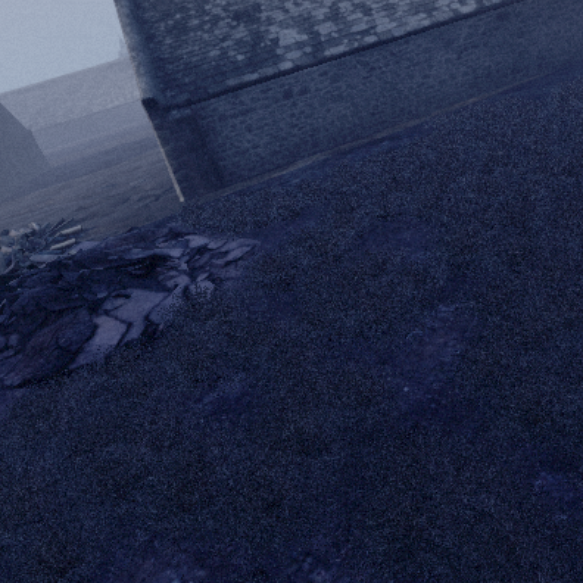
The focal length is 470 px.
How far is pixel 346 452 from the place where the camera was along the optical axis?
4051 millimetres

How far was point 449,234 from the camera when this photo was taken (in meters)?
7.02

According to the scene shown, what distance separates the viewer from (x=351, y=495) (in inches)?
161

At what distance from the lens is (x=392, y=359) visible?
5.36 metres

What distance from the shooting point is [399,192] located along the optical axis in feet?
31.0

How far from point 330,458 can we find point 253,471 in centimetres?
64

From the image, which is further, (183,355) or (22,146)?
(22,146)

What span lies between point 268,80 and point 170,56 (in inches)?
130

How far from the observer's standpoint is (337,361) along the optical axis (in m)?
5.23

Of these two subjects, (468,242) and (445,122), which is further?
(445,122)

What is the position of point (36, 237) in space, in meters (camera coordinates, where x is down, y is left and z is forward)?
(-1.86, 8.36, 16.34)

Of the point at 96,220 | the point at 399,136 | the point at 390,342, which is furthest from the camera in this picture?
the point at 96,220

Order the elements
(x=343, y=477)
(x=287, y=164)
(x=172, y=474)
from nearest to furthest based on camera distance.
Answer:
(x=343, y=477) → (x=172, y=474) → (x=287, y=164)

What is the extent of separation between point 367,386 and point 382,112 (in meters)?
13.5

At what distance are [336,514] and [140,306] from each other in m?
5.50

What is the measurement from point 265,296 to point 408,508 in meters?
4.65

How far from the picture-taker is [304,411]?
4.78 meters

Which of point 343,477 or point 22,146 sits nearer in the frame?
point 343,477

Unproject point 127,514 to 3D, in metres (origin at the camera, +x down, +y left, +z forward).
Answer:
(1.84, 1.35, 4.29)

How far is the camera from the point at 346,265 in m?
7.09

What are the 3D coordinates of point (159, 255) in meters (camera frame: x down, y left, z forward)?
(-0.79, 2.69, 10.06)

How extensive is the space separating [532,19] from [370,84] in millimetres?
6748

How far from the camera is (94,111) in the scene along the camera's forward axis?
6910 cm
